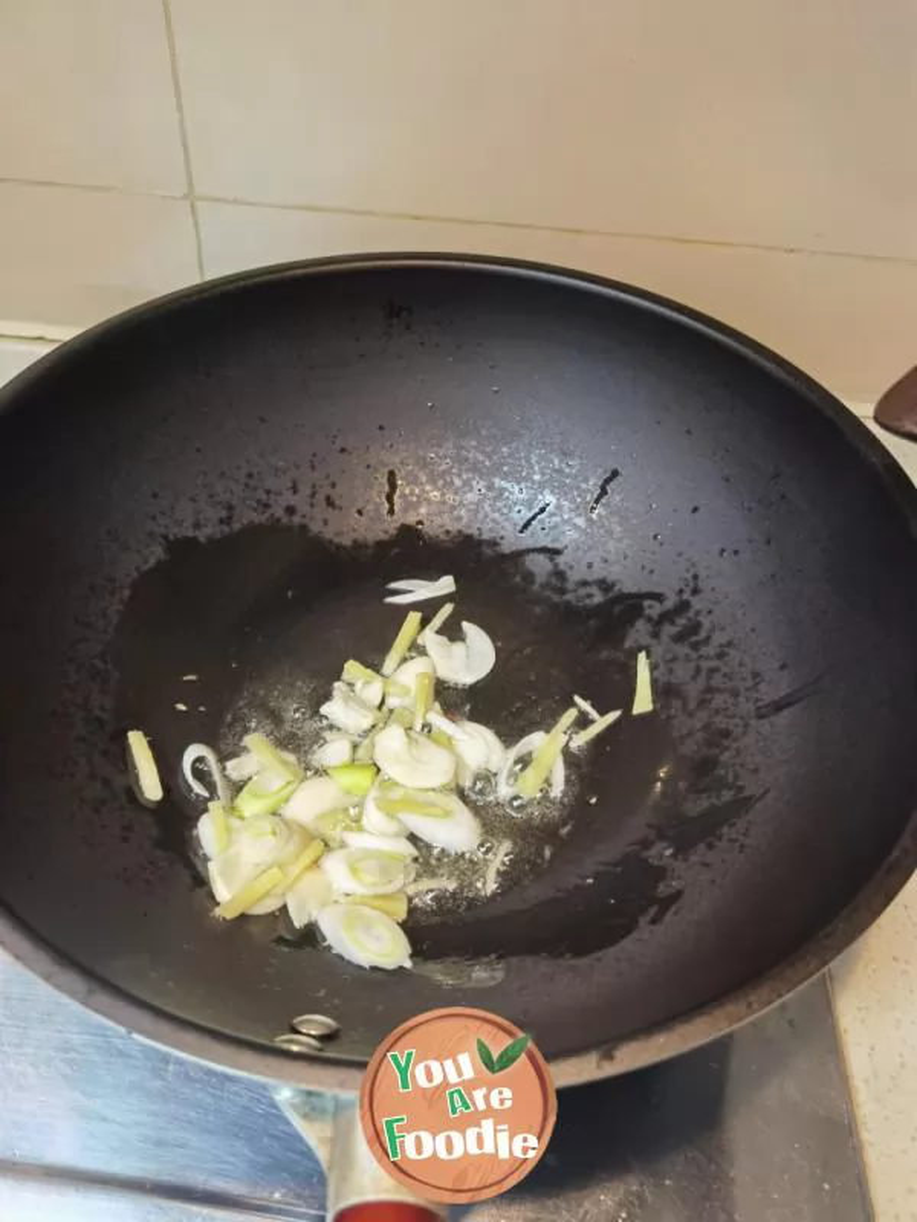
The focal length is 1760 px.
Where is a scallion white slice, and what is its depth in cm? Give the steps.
Pixel: (364, 937)
Edge pixels: (318, 914), (410, 958)
Size in the image = √((410 − 318)² + (958 − 914)²) = 102 px
True size ≈ 3.4 cm
Distance = focal length × true size / size in the image = 1760 × 3.4 / 102 = 58.7 cm
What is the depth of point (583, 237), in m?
0.719
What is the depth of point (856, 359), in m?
0.779
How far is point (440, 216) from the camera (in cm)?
71.4
